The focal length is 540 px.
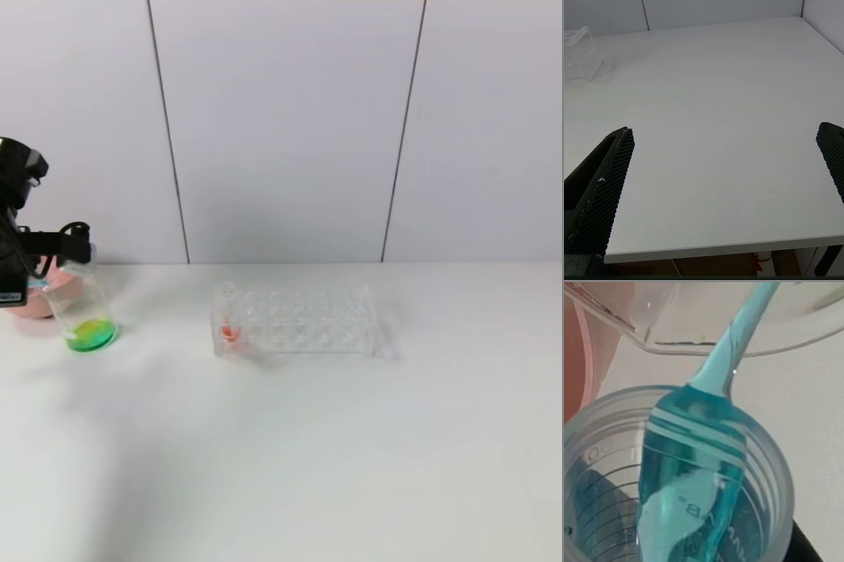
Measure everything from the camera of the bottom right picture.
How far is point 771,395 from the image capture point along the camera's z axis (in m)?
0.256

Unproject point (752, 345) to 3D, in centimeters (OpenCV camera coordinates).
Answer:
(1.9, -3.2, 24.3)

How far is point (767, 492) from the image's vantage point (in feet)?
0.321

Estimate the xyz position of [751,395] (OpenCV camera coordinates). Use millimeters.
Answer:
(20, -12, 261)

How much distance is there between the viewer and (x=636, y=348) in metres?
0.280

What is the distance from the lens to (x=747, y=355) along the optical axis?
249mm

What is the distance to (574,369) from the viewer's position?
0.223m

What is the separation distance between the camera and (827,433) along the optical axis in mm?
257

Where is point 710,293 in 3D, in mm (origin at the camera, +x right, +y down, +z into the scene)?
(1, -54, 236)

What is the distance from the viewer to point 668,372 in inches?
11.04

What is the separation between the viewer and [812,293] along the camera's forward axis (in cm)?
21.6

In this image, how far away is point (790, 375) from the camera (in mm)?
244
